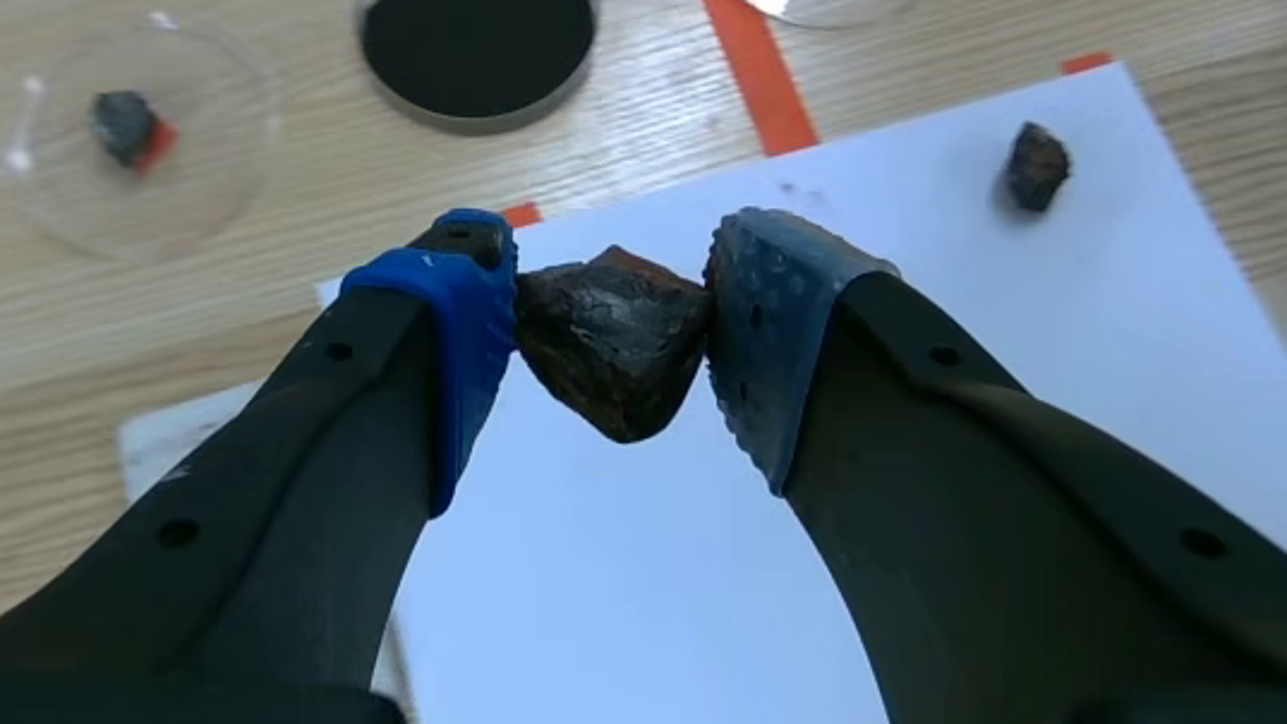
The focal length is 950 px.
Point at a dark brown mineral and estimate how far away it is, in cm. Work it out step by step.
Position in the image: (612, 324)
Edges: (568, 403), (640, 259)
Size in pixels = √((640 - 568)² + (403 - 259)²) = 161 px
True size ≈ 2.5 cm
Distance = focal length · true size / size in pixels = 950 · 2.5 / 161 = 14.8 cm
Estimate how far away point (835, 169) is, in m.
0.327
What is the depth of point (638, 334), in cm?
14.0
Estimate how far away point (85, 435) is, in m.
0.299
